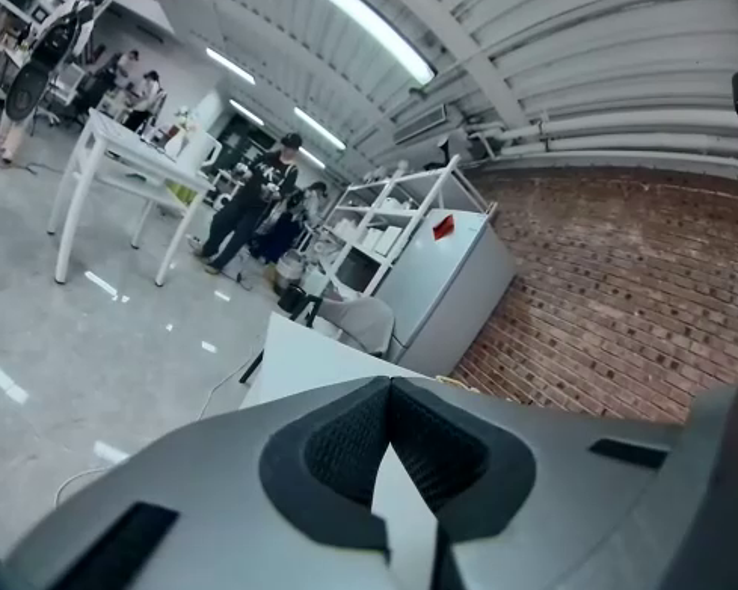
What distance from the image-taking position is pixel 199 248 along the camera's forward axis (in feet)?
7.27

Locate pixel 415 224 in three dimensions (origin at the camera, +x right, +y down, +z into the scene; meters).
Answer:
(0.337, -0.512, 1.570)

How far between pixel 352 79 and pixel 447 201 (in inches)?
99.68

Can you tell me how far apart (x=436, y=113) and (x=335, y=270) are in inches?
81.67

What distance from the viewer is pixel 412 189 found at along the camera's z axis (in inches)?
88.73

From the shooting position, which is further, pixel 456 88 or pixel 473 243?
pixel 456 88

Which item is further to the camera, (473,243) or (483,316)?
(483,316)

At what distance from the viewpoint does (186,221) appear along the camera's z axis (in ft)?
4.09

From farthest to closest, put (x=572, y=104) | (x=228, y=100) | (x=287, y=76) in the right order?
1. (x=228, y=100)
2. (x=287, y=76)
3. (x=572, y=104)

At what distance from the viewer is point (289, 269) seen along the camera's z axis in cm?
255.2

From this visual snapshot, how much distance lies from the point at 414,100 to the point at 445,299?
2723 mm

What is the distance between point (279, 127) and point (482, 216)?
16.320ft

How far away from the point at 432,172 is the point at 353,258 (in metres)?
1.17

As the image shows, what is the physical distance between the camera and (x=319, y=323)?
2176 millimetres

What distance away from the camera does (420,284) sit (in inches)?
51.53

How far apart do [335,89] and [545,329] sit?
404.0 centimetres

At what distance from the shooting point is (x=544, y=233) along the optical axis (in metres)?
1.39

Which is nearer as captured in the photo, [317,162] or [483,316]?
[483,316]

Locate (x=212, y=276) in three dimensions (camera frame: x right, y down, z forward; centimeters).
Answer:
(-151.8, -14.1, 199.2)

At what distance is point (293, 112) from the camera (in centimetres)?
368.7

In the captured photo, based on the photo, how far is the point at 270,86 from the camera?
10.773ft

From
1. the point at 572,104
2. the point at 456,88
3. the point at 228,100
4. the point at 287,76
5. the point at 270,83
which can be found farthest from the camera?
the point at 228,100

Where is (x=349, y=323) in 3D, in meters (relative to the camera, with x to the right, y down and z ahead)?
(-0.118, 0.172, 1.369)
